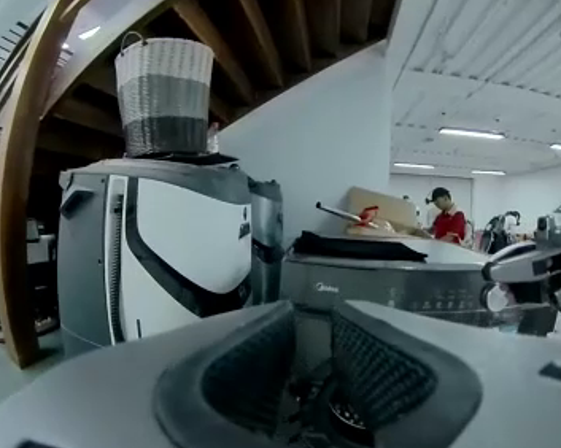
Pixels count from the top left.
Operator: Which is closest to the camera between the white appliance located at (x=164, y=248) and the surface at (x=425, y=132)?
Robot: white appliance located at (x=164, y=248)
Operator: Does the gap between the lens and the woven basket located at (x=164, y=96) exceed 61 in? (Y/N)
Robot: N
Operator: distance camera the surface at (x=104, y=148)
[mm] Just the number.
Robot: 1484
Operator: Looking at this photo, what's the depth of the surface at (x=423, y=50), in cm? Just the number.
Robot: 183.7
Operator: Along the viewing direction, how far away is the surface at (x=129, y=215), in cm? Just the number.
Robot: 67.2
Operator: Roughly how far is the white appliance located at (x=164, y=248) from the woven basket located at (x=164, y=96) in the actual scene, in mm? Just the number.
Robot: 525
